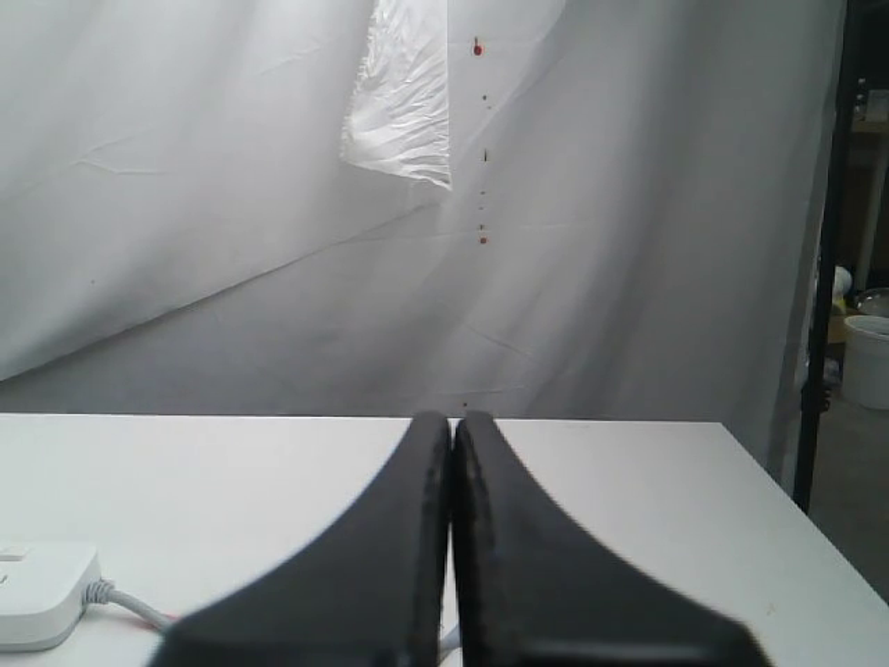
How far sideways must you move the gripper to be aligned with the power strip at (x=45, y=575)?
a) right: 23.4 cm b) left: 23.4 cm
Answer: b
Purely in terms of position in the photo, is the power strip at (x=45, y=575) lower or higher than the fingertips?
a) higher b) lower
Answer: b
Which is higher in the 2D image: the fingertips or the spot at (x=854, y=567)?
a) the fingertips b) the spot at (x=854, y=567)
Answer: a
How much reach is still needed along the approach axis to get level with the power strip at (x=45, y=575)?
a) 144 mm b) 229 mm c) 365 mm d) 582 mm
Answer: b
